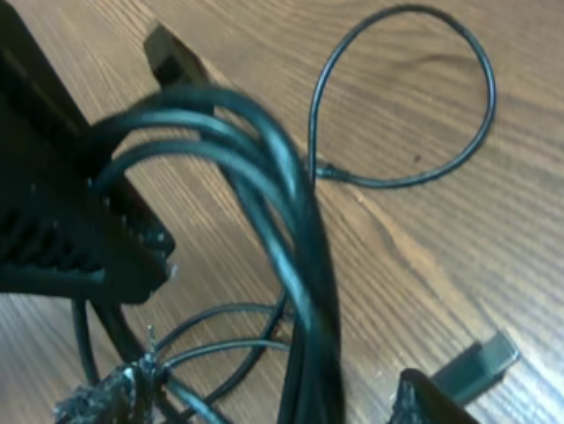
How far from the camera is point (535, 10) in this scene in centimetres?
34.7

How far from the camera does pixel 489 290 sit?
27.6 centimetres

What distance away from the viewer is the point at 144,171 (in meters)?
0.409

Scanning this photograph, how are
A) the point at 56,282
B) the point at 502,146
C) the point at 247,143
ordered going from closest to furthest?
1. the point at 247,143
2. the point at 56,282
3. the point at 502,146

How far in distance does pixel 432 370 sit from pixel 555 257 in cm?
8.5

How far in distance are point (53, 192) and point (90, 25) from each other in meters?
0.488

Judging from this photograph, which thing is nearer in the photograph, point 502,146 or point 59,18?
point 502,146

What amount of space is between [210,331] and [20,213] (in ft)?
0.721

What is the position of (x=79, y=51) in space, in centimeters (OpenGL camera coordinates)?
(-20.2, 16.0, -52.3)

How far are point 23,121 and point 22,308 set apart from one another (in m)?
0.318

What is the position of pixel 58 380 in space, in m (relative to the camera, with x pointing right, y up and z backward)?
(-0.146, -0.110, -0.346)

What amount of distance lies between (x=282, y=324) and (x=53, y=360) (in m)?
0.164

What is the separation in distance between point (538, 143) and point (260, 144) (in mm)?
250

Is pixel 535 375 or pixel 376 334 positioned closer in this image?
pixel 535 375

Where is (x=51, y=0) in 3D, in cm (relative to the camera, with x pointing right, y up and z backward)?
(-26.3, 24.0, -59.4)

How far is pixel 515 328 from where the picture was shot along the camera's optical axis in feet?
0.863

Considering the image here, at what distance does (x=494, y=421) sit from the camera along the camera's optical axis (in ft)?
0.813

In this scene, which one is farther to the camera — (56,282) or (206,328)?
(206,328)

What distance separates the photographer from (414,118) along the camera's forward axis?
0.342 metres

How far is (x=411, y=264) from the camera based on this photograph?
0.298 meters

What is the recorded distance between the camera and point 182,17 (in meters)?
0.486

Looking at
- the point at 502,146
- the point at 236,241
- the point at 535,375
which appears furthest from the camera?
the point at 236,241

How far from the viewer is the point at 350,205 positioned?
0.329m
